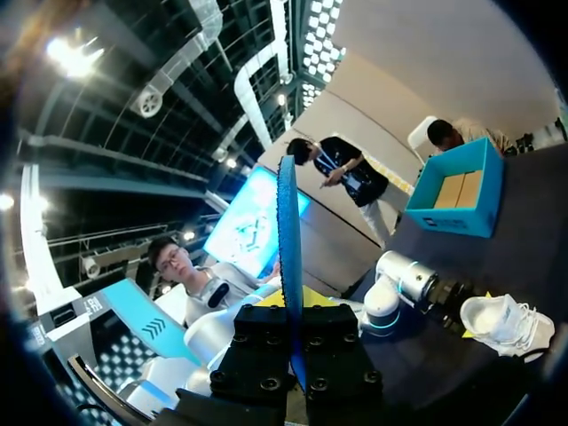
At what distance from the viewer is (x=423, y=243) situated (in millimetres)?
636

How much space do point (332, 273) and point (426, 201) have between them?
1640 millimetres

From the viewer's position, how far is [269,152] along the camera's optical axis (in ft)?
6.432

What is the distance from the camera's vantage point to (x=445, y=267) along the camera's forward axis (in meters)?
0.461

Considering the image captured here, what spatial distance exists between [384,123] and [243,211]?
2107 mm

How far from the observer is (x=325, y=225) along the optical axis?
1.982 meters

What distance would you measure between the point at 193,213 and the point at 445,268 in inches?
273.02

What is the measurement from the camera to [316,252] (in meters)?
2.068

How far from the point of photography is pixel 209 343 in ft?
0.944

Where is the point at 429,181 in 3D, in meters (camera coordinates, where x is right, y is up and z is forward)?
(0.593, 0.165, 0.675)

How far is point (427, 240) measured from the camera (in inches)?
24.46

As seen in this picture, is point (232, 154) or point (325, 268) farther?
point (232, 154)

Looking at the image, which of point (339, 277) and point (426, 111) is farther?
point (339, 277)

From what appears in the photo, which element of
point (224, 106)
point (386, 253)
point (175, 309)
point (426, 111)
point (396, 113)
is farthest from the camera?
point (224, 106)

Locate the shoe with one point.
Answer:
[505,322]

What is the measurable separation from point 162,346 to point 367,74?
4048mm

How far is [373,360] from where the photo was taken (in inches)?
18.50

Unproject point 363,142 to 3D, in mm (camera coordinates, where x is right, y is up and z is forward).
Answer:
(850, 968, 2144)

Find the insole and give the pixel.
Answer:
(287, 231)
